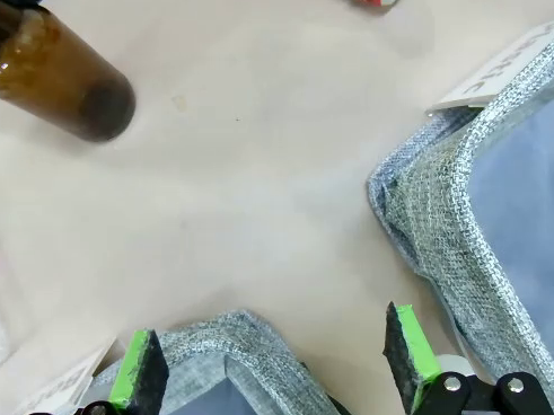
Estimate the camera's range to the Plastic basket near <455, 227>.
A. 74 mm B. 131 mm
B.
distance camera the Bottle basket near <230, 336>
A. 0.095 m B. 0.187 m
B.
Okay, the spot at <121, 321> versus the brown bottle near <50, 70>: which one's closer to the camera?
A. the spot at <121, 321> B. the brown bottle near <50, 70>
B.
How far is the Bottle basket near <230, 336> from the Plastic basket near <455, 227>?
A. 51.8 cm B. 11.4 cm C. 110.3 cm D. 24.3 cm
B.
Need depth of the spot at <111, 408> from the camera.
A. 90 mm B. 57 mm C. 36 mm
A.
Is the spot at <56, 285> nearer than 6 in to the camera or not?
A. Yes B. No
B.
